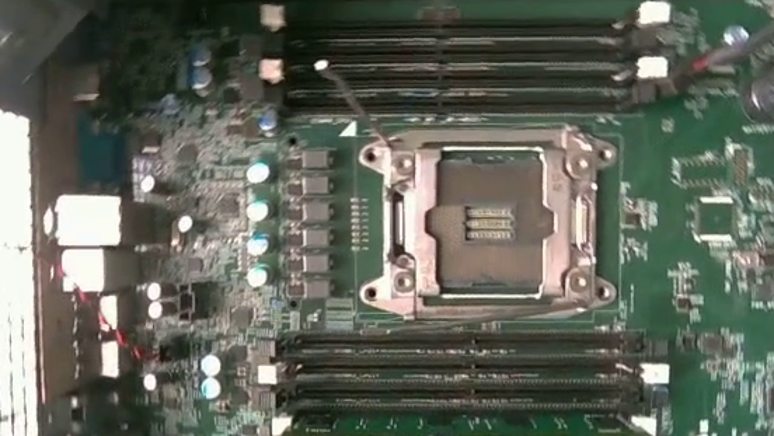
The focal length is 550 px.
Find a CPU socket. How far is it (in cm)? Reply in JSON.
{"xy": [490, 208], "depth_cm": 22.1}
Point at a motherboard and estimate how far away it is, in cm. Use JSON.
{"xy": [445, 218], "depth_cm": 22.0}
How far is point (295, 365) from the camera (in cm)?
21.9
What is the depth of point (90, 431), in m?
0.215
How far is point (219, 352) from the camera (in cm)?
22.7
